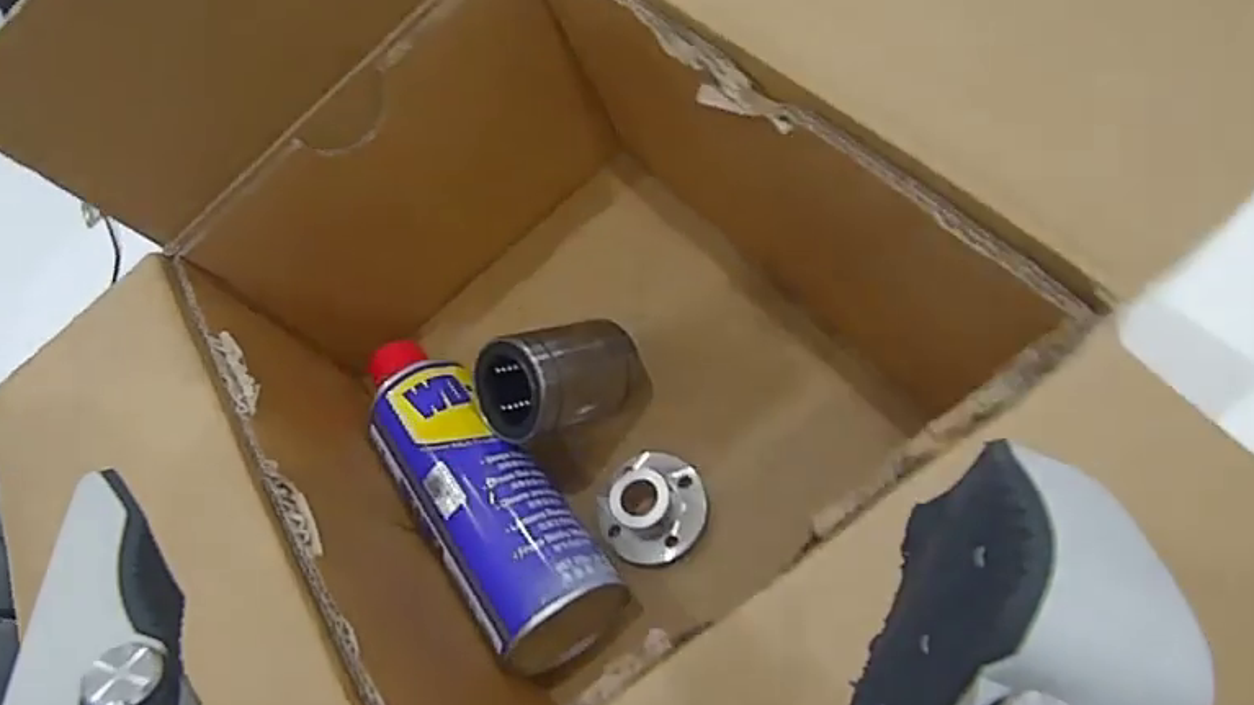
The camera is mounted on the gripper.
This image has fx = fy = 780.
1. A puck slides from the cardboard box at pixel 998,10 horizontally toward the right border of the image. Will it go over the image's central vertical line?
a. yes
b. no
b
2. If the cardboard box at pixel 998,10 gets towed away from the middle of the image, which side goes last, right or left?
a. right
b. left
b
